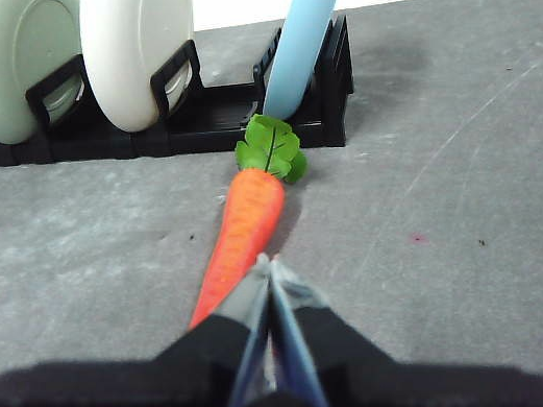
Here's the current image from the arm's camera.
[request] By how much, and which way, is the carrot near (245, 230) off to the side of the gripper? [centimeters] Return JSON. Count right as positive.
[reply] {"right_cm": -1.6}
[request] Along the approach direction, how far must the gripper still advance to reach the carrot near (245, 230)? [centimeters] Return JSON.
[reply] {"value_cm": 14.8}
